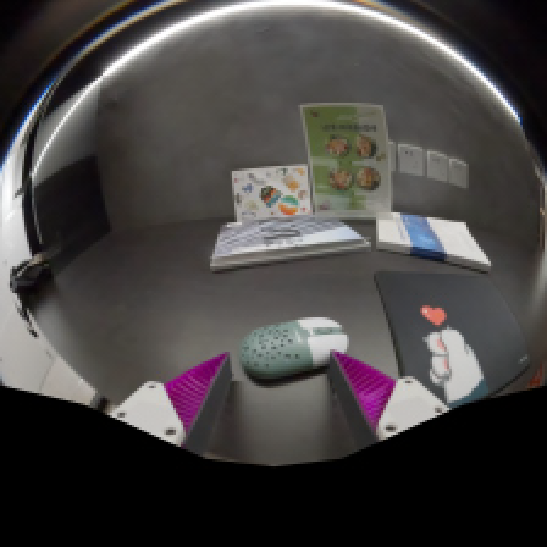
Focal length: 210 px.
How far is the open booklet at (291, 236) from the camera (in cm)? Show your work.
True size ≈ 30.0 cm
Edges: (215, 248), (351, 228)
Apparent size = √((351 − 215)² + (248 − 228)²) = 137 px
Distance = focal length × true size / apparent size = 210 × 30.0 / 137 = 46.0 cm
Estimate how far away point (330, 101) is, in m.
0.42
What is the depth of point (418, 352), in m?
0.18
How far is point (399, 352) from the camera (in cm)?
18.6
